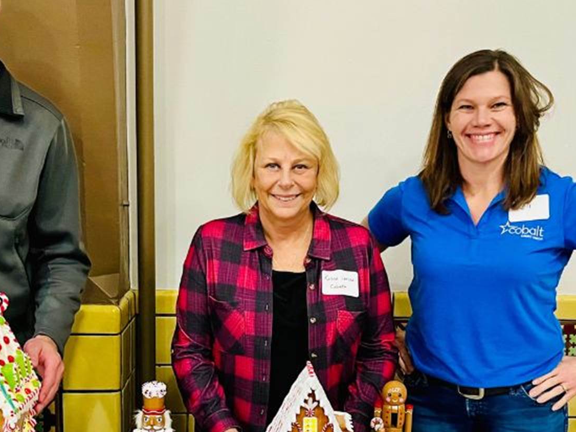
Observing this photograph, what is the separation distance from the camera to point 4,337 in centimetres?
127

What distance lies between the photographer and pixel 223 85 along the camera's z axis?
2145 millimetres

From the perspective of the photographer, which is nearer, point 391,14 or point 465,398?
point 465,398

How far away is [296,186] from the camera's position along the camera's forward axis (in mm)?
1541

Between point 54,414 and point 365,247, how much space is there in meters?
1.04

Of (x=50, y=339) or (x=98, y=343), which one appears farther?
(x=98, y=343)

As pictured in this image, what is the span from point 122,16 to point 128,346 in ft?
3.24

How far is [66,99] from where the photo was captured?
188cm

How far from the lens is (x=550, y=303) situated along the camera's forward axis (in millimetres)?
1698

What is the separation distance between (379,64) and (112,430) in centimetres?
138

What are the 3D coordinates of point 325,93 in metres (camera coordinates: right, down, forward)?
(0.12, -0.39, 2.17)

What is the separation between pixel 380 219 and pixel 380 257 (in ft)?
0.70

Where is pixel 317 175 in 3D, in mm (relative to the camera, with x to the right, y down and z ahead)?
(68, -94, 1572)

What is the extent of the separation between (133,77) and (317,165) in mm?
843

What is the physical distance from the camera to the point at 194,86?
2.14m

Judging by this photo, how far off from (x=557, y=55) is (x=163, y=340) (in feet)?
5.12

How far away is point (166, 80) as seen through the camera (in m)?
2.13

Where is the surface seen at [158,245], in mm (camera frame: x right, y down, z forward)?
(-419, 97, 2184)

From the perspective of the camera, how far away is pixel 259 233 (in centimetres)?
162

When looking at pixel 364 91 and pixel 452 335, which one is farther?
pixel 364 91

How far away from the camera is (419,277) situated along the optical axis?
1.72 meters
